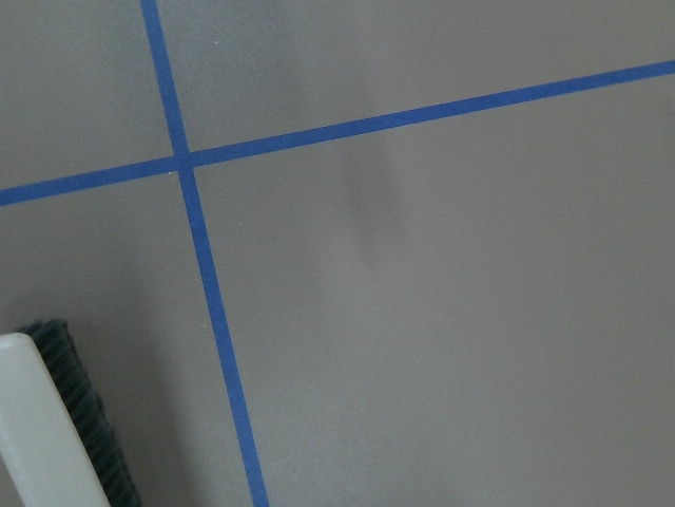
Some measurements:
line length the point at (267,369) to the point at (442,230) (inches) = 6.0
spatial distance the point at (59,114) to the point at (112,308) (inches) = 5.0
the point at (161,312) observed depth (inches) = 12.5
measured depth of the point at (442,230) (inches) = 13.5
